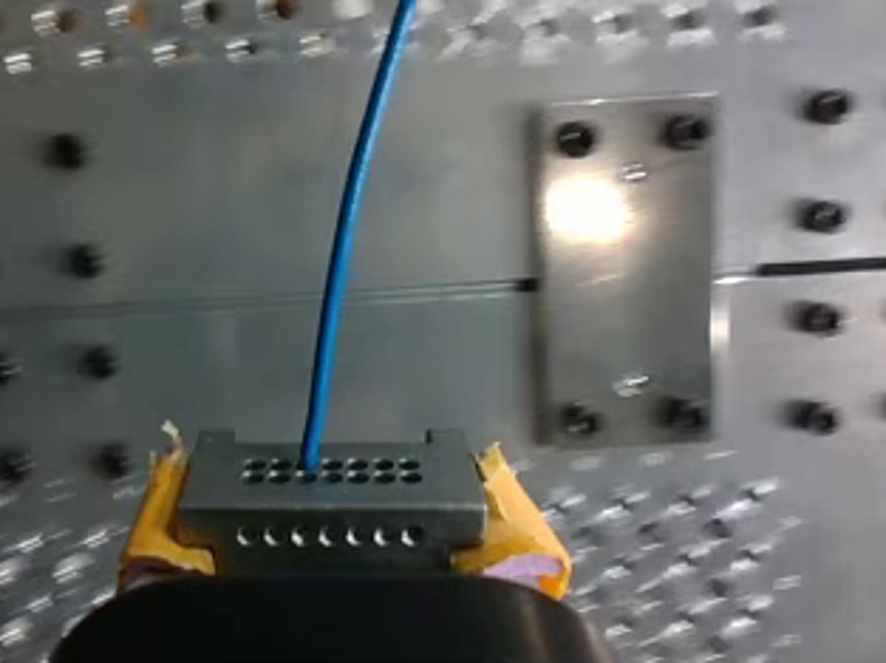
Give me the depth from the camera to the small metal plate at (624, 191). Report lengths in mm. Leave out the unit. 238
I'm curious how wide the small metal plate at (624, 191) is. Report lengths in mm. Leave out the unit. 47
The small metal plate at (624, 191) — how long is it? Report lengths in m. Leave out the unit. 0.098
